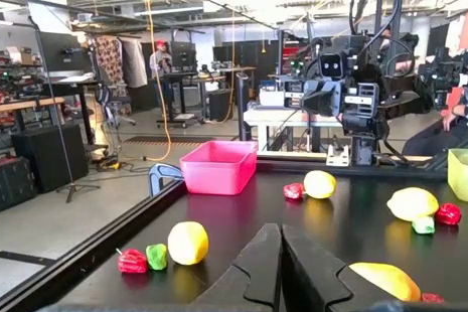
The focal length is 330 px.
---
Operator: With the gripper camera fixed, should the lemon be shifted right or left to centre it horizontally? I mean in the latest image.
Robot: Left.
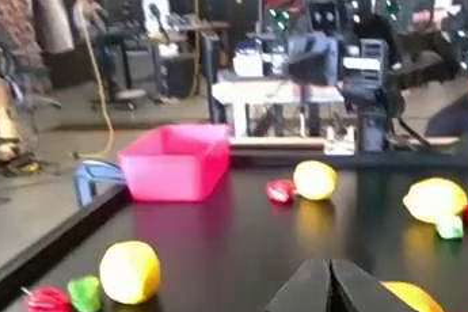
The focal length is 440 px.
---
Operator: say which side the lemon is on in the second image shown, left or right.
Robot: Right.
